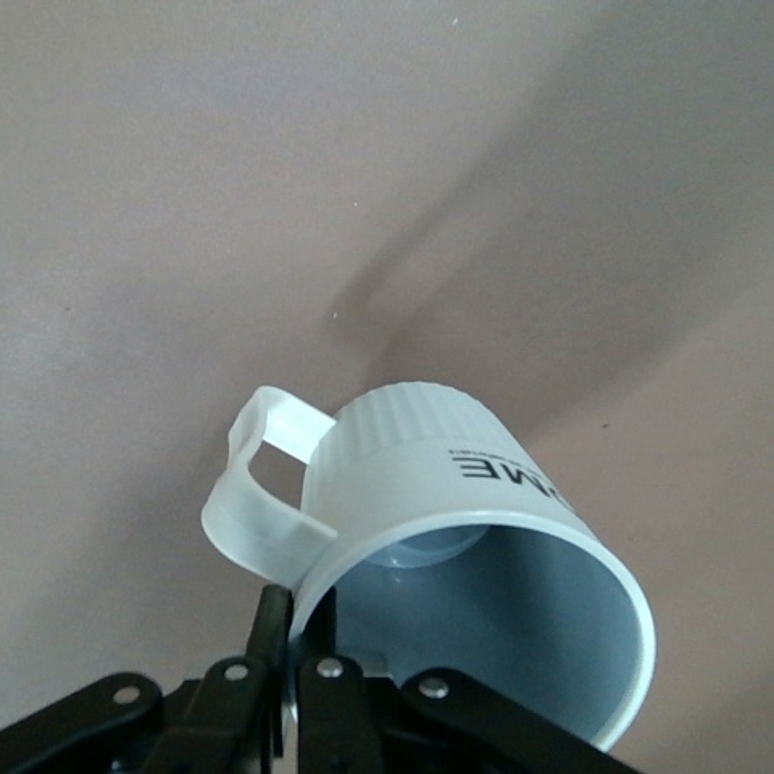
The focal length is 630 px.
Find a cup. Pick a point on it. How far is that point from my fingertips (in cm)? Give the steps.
Where the fingertips would meet: pixel (300, 616), depth: about 16.4 cm
Cup: pixel (463, 565), depth: about 23.3 cm
Forward = object depth - fingertip depth = 23.3 - 16.4 = 6.9 cm
Right of the fingertips: about 5.7 cm
Down from the fingertips: about 0.6 cm
Distance = sqrt(forward^2 + right^2 + down^2) = sqrt(6.9^2 + 5.7^2 + 0.6^2) = 9.0 cm
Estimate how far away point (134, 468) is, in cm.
27.6
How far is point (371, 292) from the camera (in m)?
0.251
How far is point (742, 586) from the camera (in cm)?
31.4
